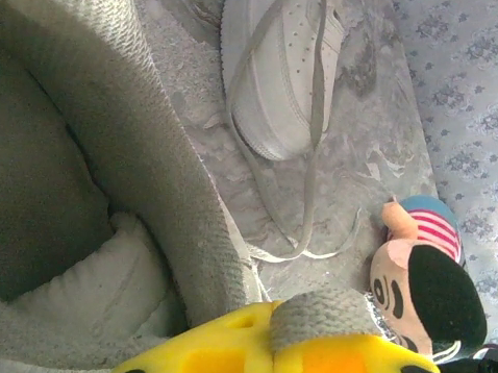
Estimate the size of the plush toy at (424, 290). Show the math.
Real size ≈ 15.0 cm
Edge pixels: (396, 201), (446, 361)
Size in pixels = √((446 - 396)² + (361 - 201)²) = 168 px
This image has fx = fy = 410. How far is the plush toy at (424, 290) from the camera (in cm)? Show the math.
Distance from the camera = focal length × real size / size in pixels = 410 × 15.0 / 168 = 36.6 cm
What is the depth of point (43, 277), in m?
0.132
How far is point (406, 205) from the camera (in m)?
0.441
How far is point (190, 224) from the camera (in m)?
0.109
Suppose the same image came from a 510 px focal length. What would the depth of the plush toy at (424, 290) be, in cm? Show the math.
Distance from the camera = focal length × real size / size in pixels = 510 × 15.0 / 168 = 45.5 cm
